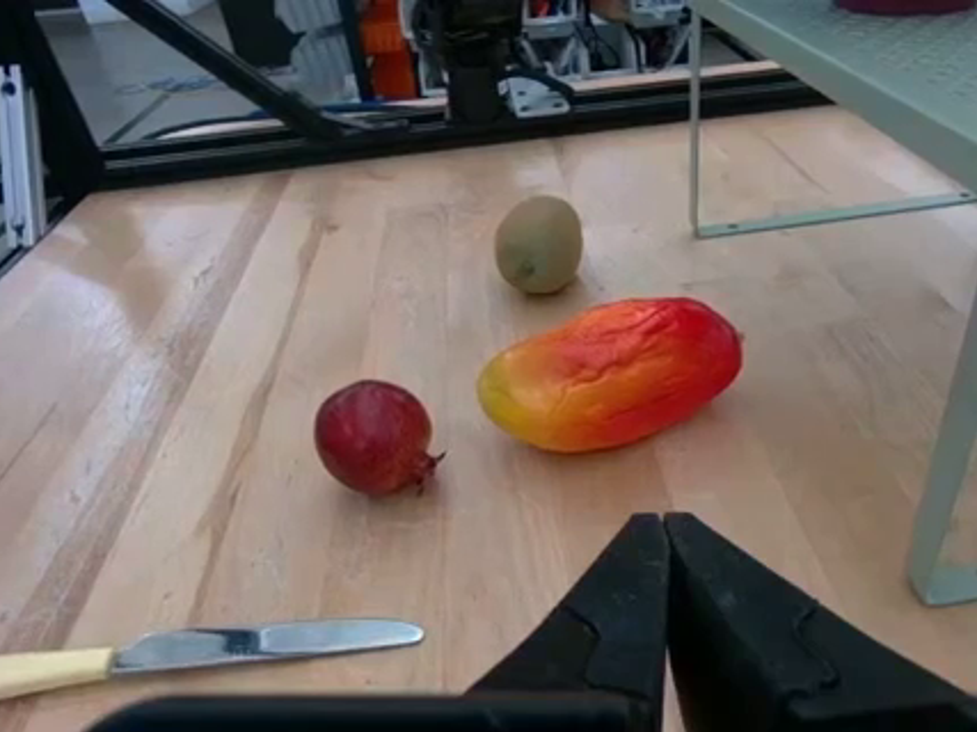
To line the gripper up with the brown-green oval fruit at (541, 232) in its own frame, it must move 0.3 cm up.
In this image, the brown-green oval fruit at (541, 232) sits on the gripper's left.
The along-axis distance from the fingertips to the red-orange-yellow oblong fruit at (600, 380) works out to 20.3 cm.
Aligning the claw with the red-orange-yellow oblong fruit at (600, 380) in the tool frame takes 0.5 cm to the left and 4.2 cm down.
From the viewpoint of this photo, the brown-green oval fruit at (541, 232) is 43.4 cm away.
